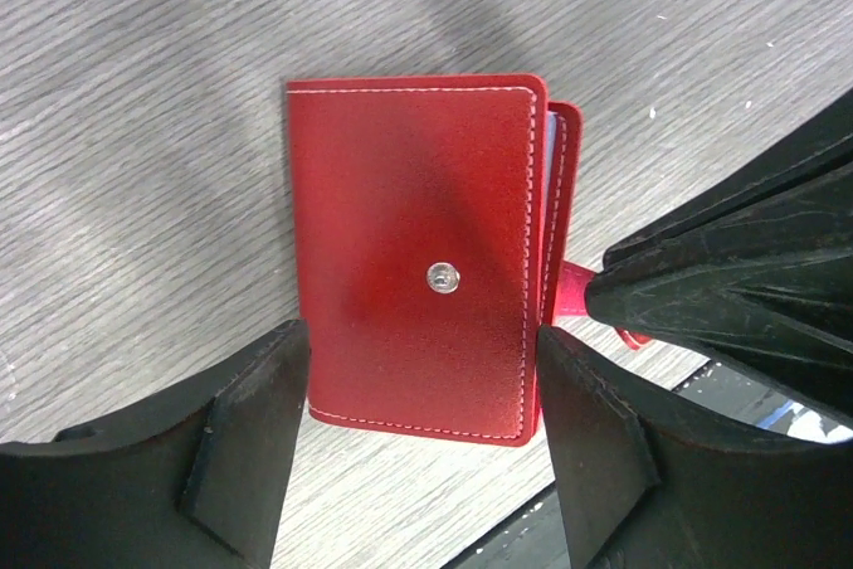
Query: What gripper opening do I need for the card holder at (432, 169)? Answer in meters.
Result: Around 0.075 m across.
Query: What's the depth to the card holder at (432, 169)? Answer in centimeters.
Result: Close to 14.0 cm.
